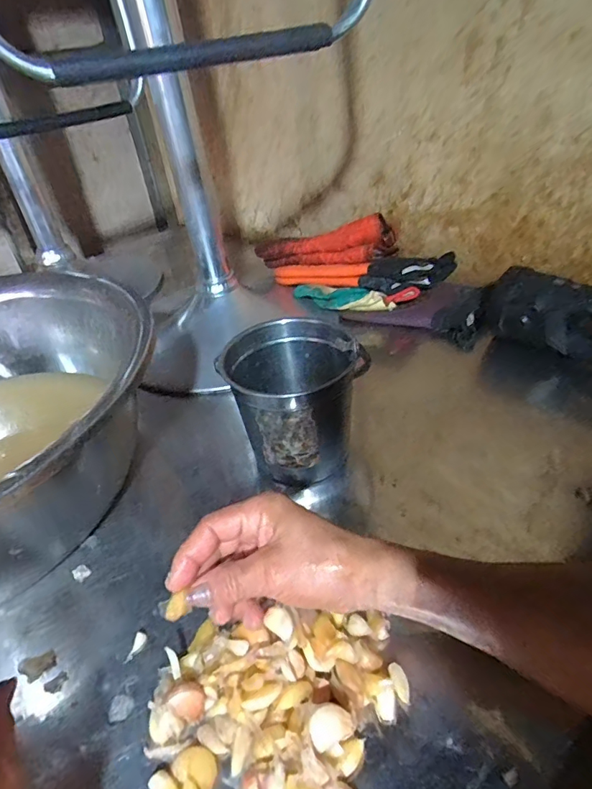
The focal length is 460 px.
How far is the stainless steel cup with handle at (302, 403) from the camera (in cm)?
48.3
